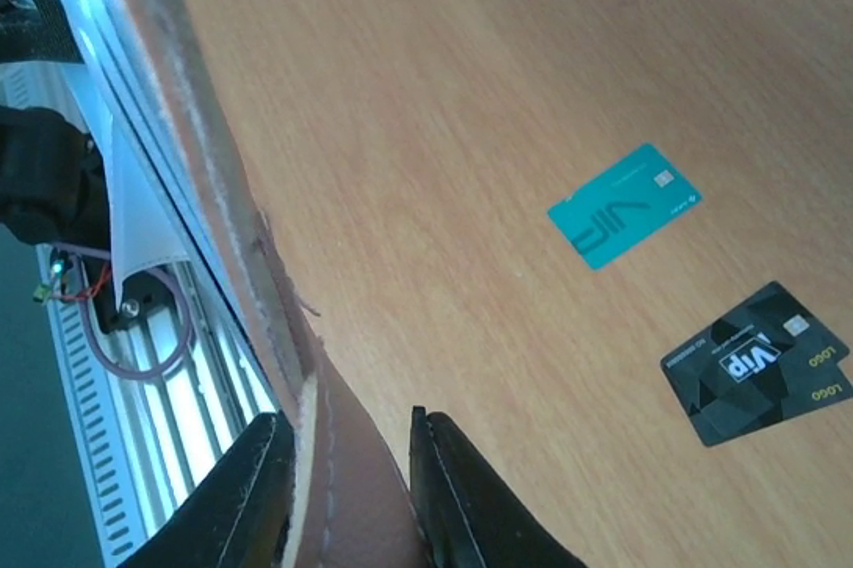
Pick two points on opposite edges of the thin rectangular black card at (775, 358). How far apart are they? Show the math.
True span ≈ 9.3 cm
Opposite edges: (684, 409), (828, 330)
Apparent span = √((828 - 684)² + (409 - 330)²) = 164 px
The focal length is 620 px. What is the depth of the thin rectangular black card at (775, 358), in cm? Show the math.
Depth = focal length · true span / apparent span = 620 · 9.3 / 164 = 35.2 cm
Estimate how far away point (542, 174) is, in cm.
44.1
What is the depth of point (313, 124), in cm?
52.3
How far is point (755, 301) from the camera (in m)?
0.369
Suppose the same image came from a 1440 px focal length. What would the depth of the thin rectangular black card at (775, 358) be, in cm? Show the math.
Depth = focal length · true span / apparent span = 1440 · 9.3 / 164 = 81.7 cm
